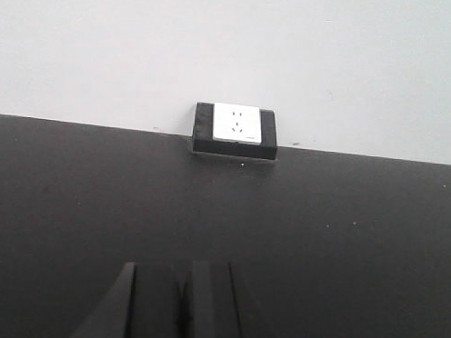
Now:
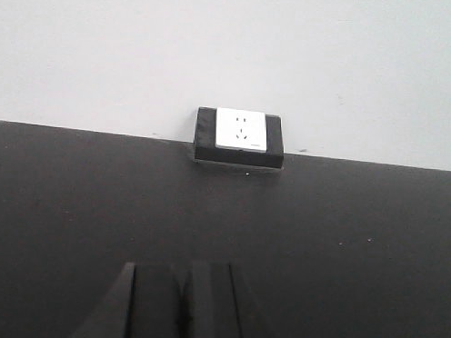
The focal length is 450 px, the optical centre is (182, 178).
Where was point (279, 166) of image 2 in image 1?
[273, 158]
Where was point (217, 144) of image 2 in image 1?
[214, 136]
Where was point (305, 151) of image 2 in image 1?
[297, 144]
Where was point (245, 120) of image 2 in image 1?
[240, 114]
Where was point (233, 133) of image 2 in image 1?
[229, 126]
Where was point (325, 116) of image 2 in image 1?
[317, 111]
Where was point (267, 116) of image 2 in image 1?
[262, 111]
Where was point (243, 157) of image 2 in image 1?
[238, 149]
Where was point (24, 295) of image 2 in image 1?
[40, 268]
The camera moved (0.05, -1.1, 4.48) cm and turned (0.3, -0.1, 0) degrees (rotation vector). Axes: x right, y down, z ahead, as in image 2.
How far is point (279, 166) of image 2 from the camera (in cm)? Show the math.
Match in image 1: (273, 158)
Lens distortion: small
Without the rotation = (273, 158) rotated by (-0.3, 0.1, 0) degrees = (274, 160)
Shift in y = 160 - 166 = -6 px, too small to triangulate
Depth ≈ 73.9 cm
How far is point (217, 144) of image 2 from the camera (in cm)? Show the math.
Match in image 1: (214, 136)
Lens distortion: small
Without the rotation = (214, 136) rotated by (-0.3, 0.1, 0) degrees = (215, 138)
Shift in y = 138 - 144 = -6 px, too small to triangulate
Depth ≈ 73.2 cm
